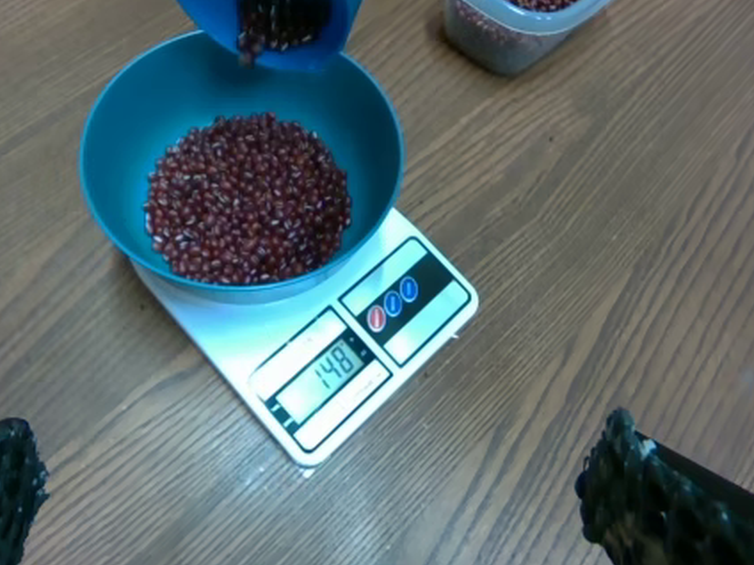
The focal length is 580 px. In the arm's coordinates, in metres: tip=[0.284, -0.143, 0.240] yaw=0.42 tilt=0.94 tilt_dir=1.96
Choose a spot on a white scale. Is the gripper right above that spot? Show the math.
White scale: pixel (315, 352)
Spot straight below the gripper: (298, 522)
Gap right in the picture ≈ 0.007 m
Gap up in the picture ≈ 0.090 m
Picture right, in the arm's axes = (cos(yaw), sin(yaw)) = (cos(0.42), sin(0.42)) = (0.913, 0.408)
Picture up, in the arm's axes = (-sin(yaw), cos(yaw)) = (-0.408, 0.913)
Move = gap right * picture right + gap up * picture up = 0.007 * (0.913, 0.408) + 0.090 * (-0.408, 0.913) = (-0.030, 0.085) m
Goal = tip + move = (0.284, -0.143) + (-0.030, 0.085) = (0.254, -0.058) m
Distance to move = sqrt((-0.030)^2 + 0.085^2) = 0.090 m
Lined up (within 0.02 m)? 0.090 >= 0.02, so no
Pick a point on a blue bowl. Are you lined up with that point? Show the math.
Blue bowl: pixel (185, 86)
Spot straight below the gripper: (298, 522)
Gap right in the picture ≈ -0.077 m
Gap up in the picture ≈ 0.236 m
Picture right, in the arm's axes = (cos(yaw), sin(yaw)) = (cos(0.42), sin(0.42)) = (0.913, 0.408)
Picture up, in the arm's axes = (-sin(yaw), cos(yaw)) = (-0.408, 0.913)
Move = gap right * picture right + gap up * picture up = -0.077 * (0.913, 0.408) + 0.236 * (-0.408, 0.913) = (-0.167, 0.184) m
Goal = tip + move = (0.284, -0.143) + (-0.167, 0.184) = (0.117, 0.041) m
Distance to move = sqrt((-0.167)^2 + 0.184^2) = 0.248 m
Lined up (within 0.02 m)? 0.248 >= 0.02, so no
